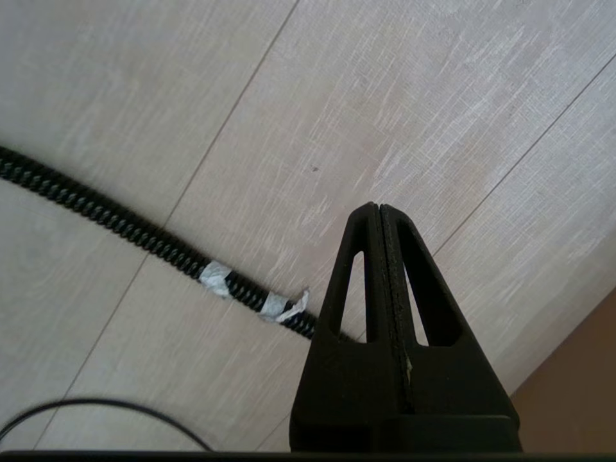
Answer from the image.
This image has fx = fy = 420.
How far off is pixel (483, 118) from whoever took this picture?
0.308 meters
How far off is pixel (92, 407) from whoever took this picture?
0.447 meters
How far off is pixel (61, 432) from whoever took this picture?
0.465 meters
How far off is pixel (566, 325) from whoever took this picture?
0.398 meters
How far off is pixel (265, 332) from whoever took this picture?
0.402 meters
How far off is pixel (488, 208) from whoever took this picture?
0.342 meters
